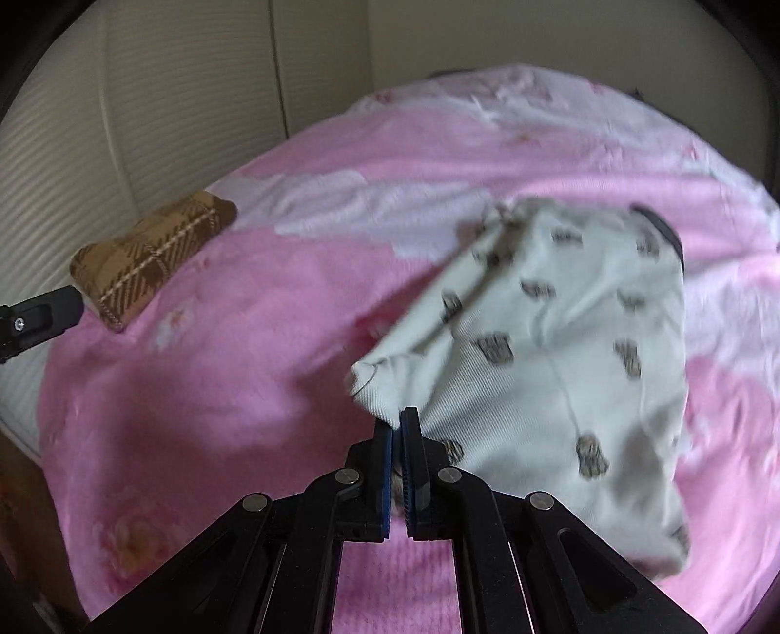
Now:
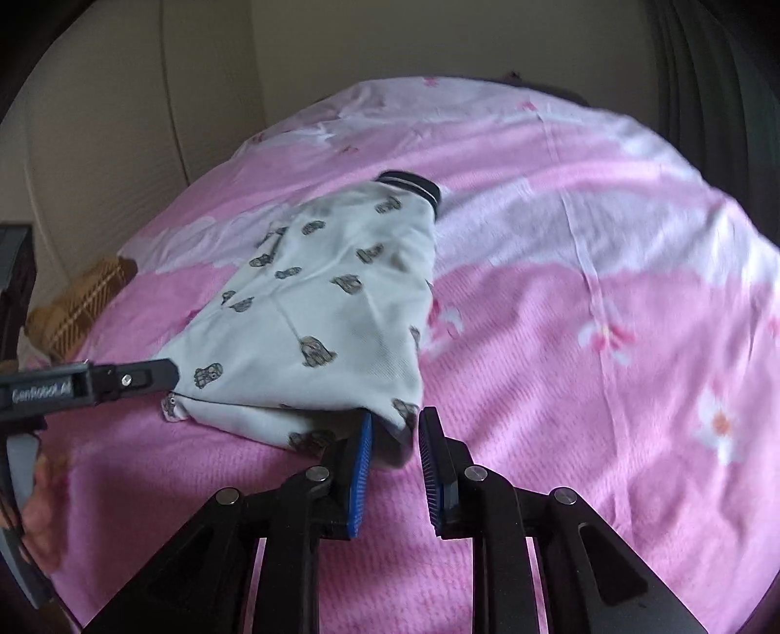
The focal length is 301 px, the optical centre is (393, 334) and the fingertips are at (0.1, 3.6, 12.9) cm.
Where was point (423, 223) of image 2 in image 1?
[678, 287]
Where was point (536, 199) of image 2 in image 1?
[740, 288]
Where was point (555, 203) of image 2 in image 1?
[752, 299]
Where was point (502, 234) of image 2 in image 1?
[719, 324]
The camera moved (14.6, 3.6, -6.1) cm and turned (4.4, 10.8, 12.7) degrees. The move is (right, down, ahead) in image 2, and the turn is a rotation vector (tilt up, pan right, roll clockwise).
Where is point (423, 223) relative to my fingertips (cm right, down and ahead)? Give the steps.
In image 1: (678, 287)
Lens distortion: too large to triangulate
Estimated depth ~ 23.9 cm
Right of the camera ~ 2.5 cm
Down from the camera ~ -9.3 cm
From the fingertips = (right, down, depth) - fingertips = (2.5, -9.3, 23.9) - (0.1, 3.6, 12.9) = (2.4, -12.9, 11.0) cm
Is that point where the fingertips would close? no
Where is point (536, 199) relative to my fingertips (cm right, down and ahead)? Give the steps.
In image 1: (740, 288)
Lens distortion: too large to triangulate
Estimated depth ~ 26.0 cm
Right of the camera ~ 14.7 cm
Down from the camera ~ -13.8 cm
From the fingertips = (right, down, depth) - fingertips = (14.7, -13.8, 26.0) - (0.1, 3.6, 12.9) = (14.6, -17.4, 13.1) cm
Is that point where the fingertips would close? no
